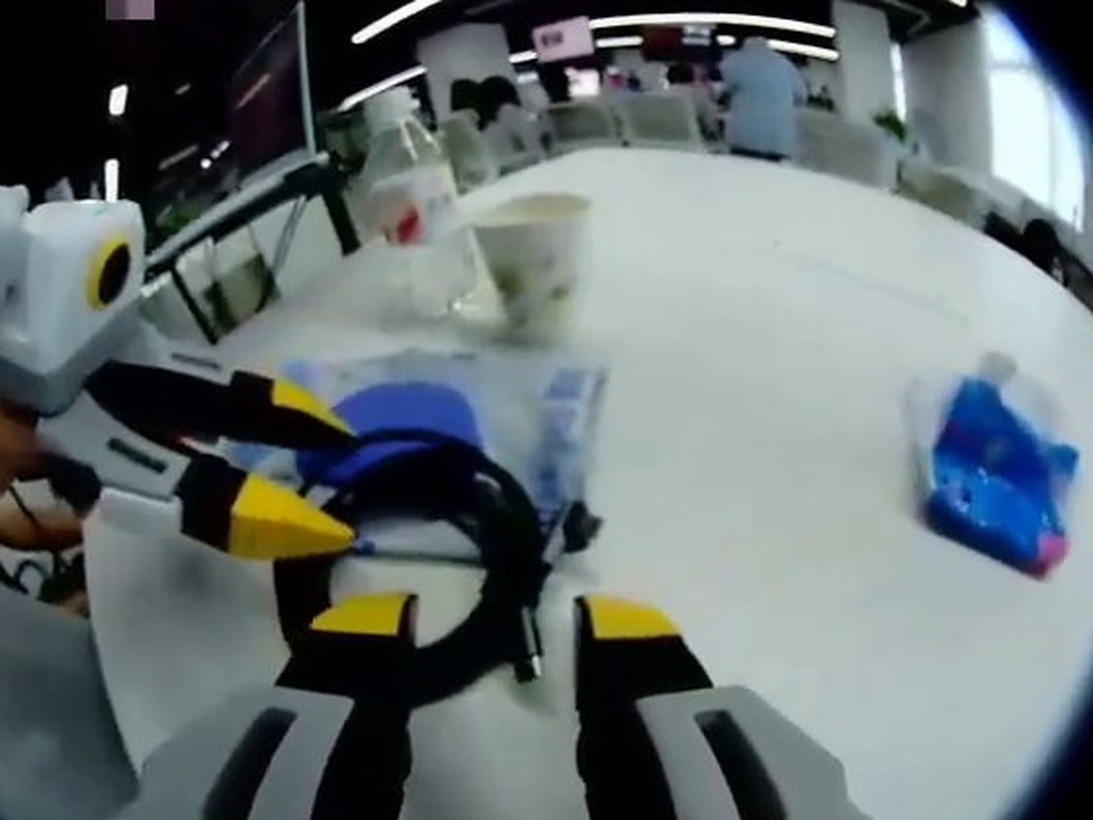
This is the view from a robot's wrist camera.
To fit around the paper cup, the fingers should spread 55 millimetres.
Of the bottle and the paper cup, the more remote from the camera is the bottle.
The segment joining the bottle at pixel 411,206 and the paper cup at pixel 532,239 has a length of 101 millimetres.
